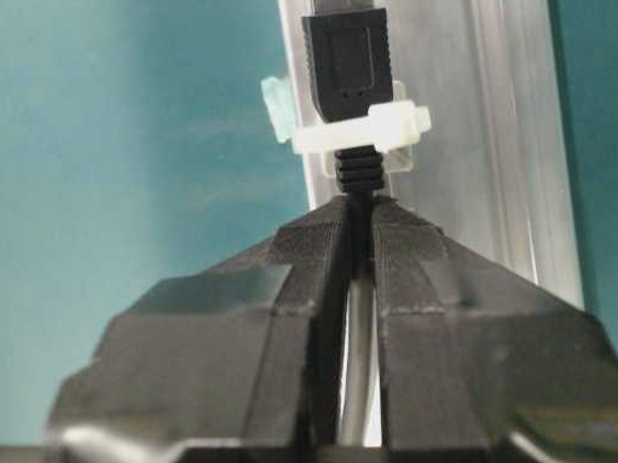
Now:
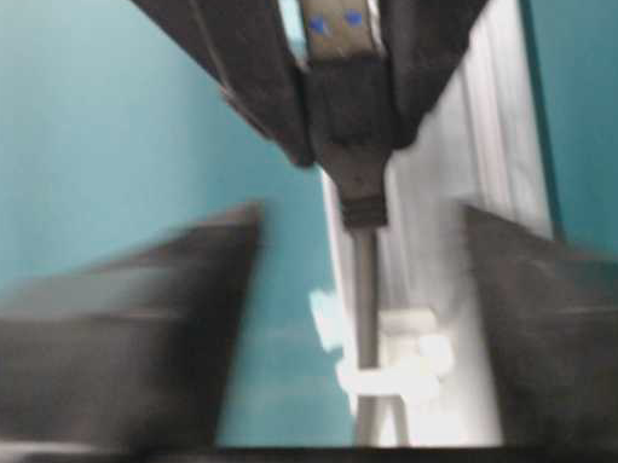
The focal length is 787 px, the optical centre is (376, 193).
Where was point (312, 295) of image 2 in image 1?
[264, 82]
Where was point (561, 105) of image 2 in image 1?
out of view
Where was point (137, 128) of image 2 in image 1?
out of view
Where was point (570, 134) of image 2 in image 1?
out of view
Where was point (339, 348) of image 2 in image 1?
[294, 141]
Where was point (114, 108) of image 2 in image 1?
out of view
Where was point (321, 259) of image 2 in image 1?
[271, 37]
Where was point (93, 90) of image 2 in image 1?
out of view
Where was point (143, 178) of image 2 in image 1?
out of view
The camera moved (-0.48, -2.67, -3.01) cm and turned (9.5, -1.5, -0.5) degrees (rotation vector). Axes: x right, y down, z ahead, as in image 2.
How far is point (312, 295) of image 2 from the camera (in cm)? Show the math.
Same point in image 1: (264, 82)
Lens distortion: small
Without the rotation = (264, 82) rotated by (-9.5, 1.5, 0.5) degrees = (286, 213)
Shift in y = 213 − 295 = -82 px
Pixels from centre = 213 − 193 = 20 px
Depth = (focal length × move down − pixels from centre × move ahead) / shift = (787 × (-2.67) − 20 × (-3.01)) / (-82) = (-2101.29 − (-60.2)) / (-82) = -2041.09 / (-82) = 24.9 cm
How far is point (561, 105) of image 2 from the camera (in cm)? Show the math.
Same point in image 1: out of view, so can't triangulate
Depth ≈ 24.2 cm
